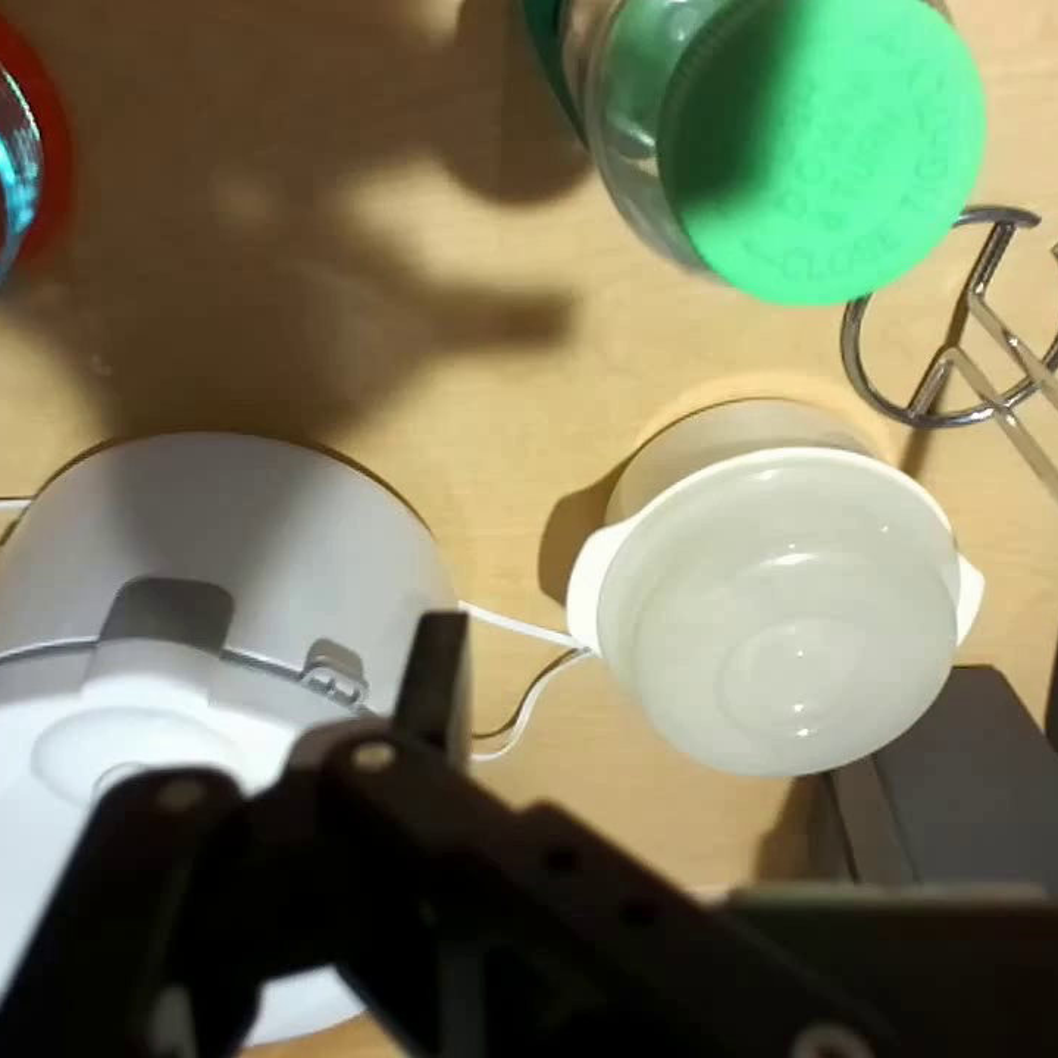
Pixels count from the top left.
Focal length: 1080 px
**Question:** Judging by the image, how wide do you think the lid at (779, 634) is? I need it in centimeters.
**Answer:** 18.9 centimeters

